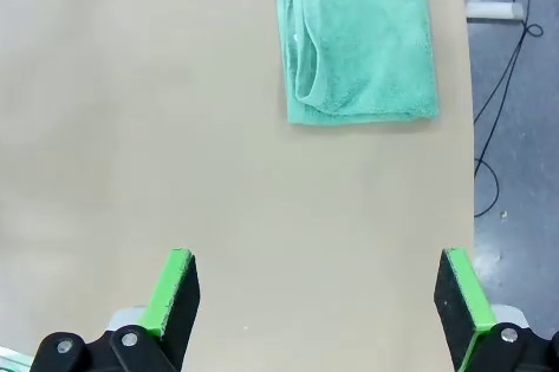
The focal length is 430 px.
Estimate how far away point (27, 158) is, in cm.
54.2
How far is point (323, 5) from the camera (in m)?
0.486
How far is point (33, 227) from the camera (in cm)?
53.6
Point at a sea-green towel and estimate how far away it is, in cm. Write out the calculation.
Location: (355, 24)
Edge pixels: (282, 52), (429, 38)
Size in pixels = √((429 − 282)² + (52 − 38)²) = 148 px
Actual size ≈ 17.4 cm
Distance = focal length × actual size ÷ size in pixels = 430 × 17.4 ÷ 148 = 50.6 cm
